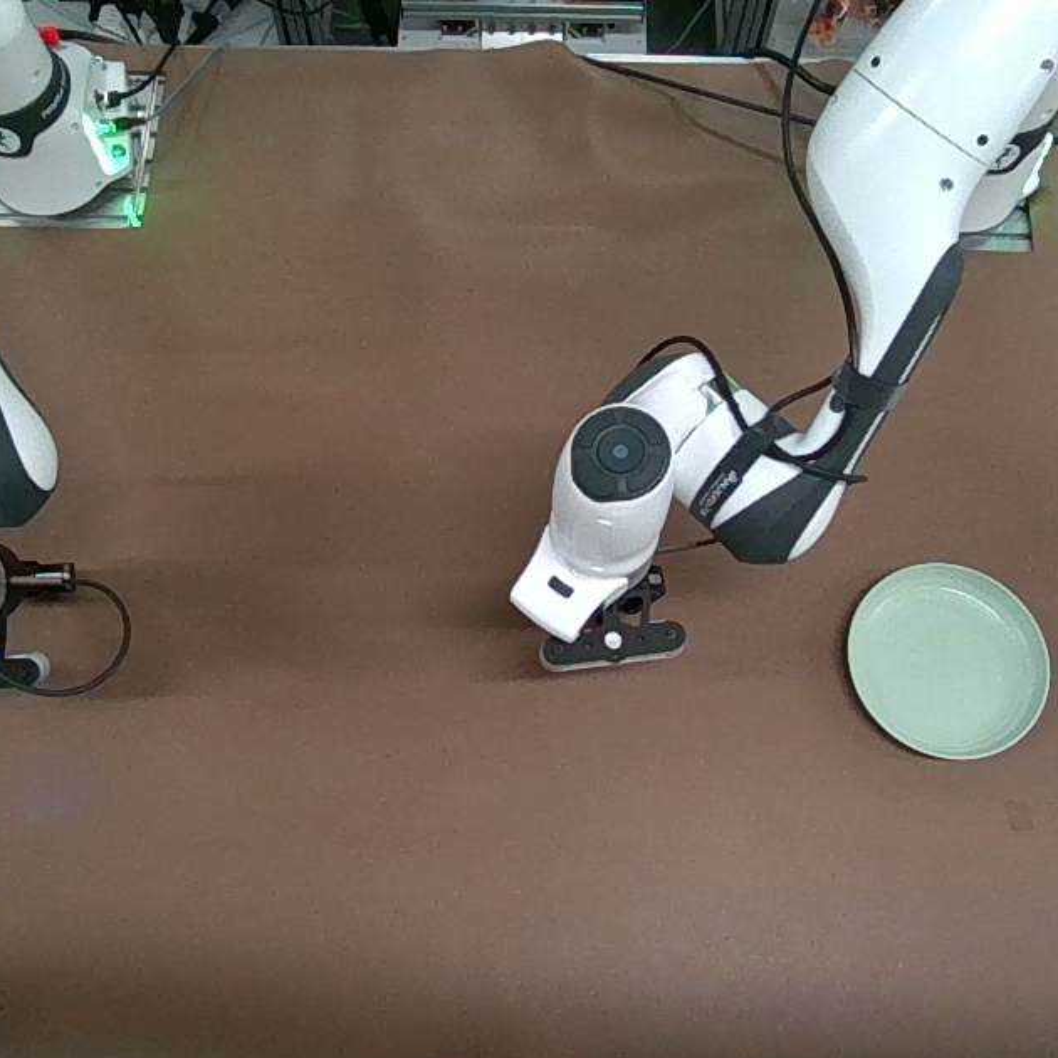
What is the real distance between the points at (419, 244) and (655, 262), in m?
0.268
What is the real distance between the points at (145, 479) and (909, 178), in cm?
80.2
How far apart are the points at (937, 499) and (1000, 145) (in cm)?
52.7
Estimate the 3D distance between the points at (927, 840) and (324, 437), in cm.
72.7
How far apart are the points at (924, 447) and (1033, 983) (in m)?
0.540
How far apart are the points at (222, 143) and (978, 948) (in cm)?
118.5
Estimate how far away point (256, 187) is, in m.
1.272
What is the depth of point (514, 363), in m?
1.201
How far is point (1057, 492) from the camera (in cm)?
114.9
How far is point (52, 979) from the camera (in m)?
0.991
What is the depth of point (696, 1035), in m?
0.982
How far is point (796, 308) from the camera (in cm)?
121.8
